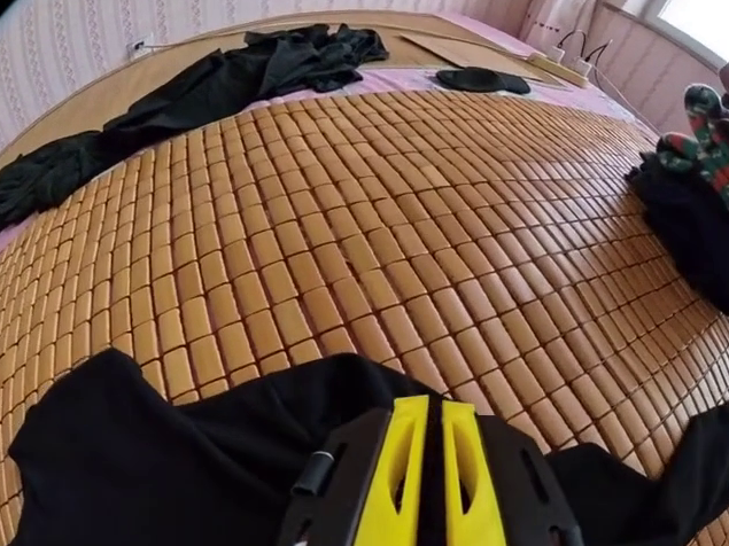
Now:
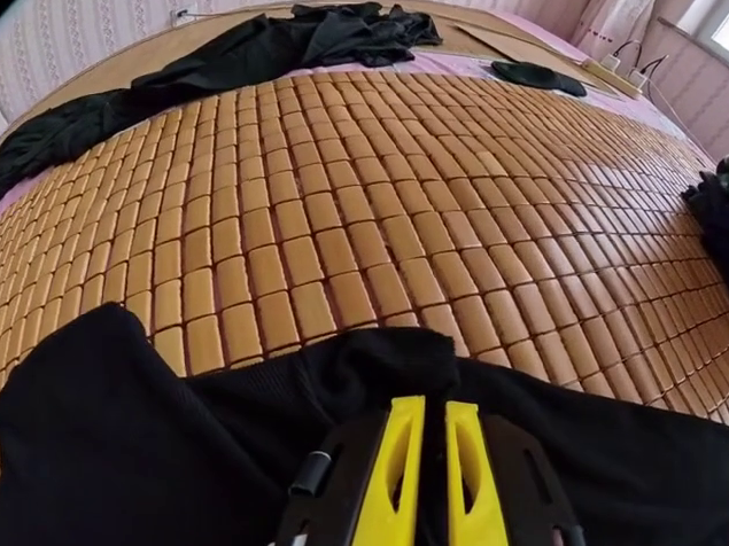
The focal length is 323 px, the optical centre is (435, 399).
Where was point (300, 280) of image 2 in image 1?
[279, 299]
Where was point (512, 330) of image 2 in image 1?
[458, 321]
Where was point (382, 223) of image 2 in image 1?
[342, 243]
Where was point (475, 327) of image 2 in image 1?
[427, 321]
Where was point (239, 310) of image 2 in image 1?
[232, 328]
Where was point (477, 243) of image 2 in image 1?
[423, 250]
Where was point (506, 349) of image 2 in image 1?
[454, 337]
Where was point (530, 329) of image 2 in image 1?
[475, 318]
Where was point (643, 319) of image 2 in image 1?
[580, 297]
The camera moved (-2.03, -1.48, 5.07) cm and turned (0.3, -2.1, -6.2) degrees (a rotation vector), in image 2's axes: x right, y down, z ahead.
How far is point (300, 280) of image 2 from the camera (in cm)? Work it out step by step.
Same point in image 1: (279, 299)
Lens distortion: too large to triangulate
Depth by eye ~ 21.7 cm
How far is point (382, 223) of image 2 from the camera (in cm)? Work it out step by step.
Same point in image 1: (342, 243)
Lens distortion: too large to triangulate
Depth by eye ~ 24.7 cm
